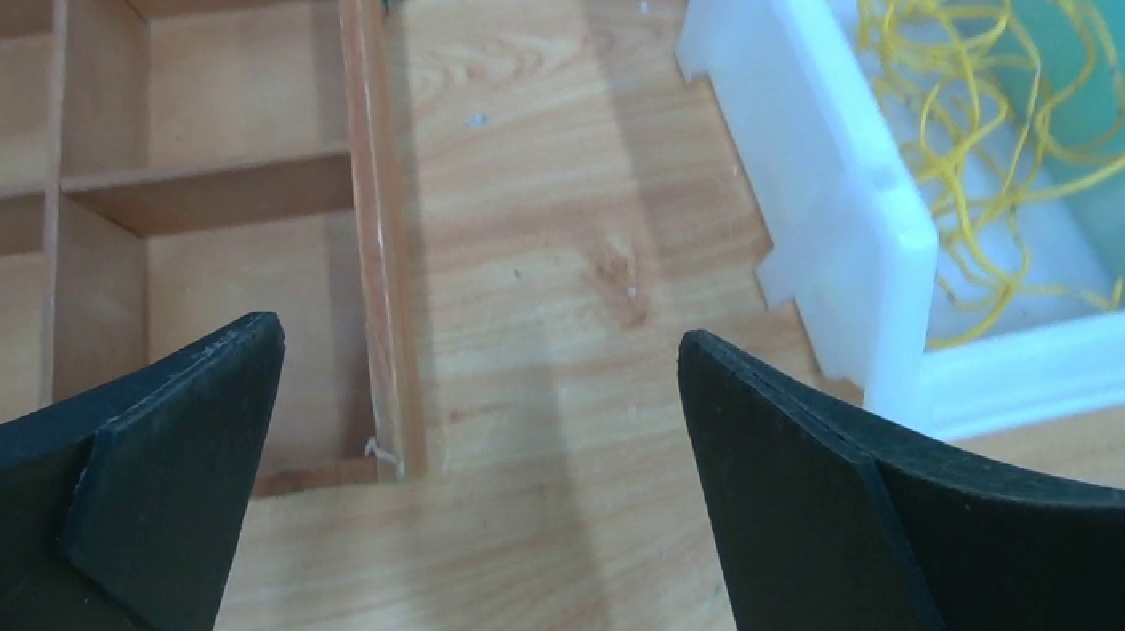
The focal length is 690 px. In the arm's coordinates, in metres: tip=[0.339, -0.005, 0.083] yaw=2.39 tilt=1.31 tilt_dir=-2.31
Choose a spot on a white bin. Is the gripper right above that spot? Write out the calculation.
White bin: pixel (1058, 365)
Going straight down, the gripper lands at: (499, 412)
Offset right in the image ≈ 0.142 m
Offset up in the image ≈ 0.003 m
Image right, in the arm's axes = (cos(yaw), sin(yaw)) = (cos(2.39), sin(2.39)) = (-0.731, 0.683)
Image up, in the arm's axes = (-sin(yaw), cos(yaw)) = (-0.683, -0.731)
Move = offset right × image right + offset up × image up = 0.142 × (-0.731, 0.683) + 0.003 × (-0.683, -0.731) = (-0.106, 0.095) m
Goal = tip + move = (0.339, -0.005) + (-0.106, 0.095) = (0.233, 0.090) m
Length of the move = √((-0.106)² + 0.095²) = 0.142 m
Lined up (within 0.02 m)? 0.142 ≥ 0.02, so no
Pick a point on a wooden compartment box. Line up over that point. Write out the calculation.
Wooden compartment box: pixel (95, 175)
Going straight down, the gripper lands at: (499, 412)
Offset right in the image ≈ -0.109 m
Offset up in the image ≈ 0.052 m
Image right, in the arm's axes = (cos(yaw), sin(yaw)) = (cos(2.39), sin(2.39)) = (-0.731, 0.683)
Image up, in the arm's axes = (-sin(yaw), cos(yaw)) = (-0.683, -0.731)
Move = offset right × image right + offset up × image up = -0.109 × (-0.731, 0.683) + 0.052 × (-0.683, -0.731) = (0.044, -0.112) m
Goal = tip + move = (0.339, -0.005) + (0.044, -0.112) = (0.383, -0.117) m
Length of the move = √(0.044² + (-0.112)²) = 0.120 m
Lined up already (within 0.02 m)? 0.120 ≥ 0.02, so no
